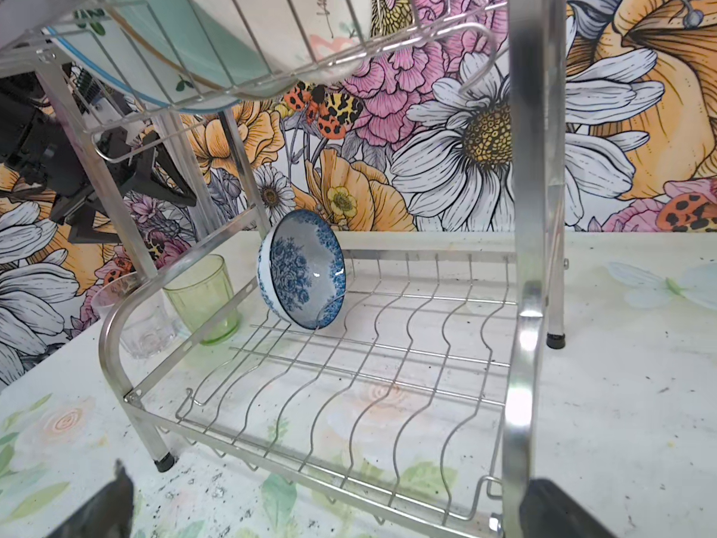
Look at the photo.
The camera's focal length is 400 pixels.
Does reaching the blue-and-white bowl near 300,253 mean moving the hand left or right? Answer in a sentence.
Aligning the TCP with the blue-and-white bowl requires a shift to the left.
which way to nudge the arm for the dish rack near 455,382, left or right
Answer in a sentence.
Compared with the jaws, the dish rack near 455,382 is off to the right.
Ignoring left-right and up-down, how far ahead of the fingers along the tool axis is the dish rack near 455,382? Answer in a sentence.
Moving straight along its axis, the tool tip reaches the level of the dish rack near 455,382 after 0.230 m.
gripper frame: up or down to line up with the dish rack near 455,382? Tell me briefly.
It's down in the gripper's frame.
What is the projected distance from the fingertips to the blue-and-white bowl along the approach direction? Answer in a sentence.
Looking down the gripper's axis, the fingertips are behind the blue-and-white bowl by 0.363 m.
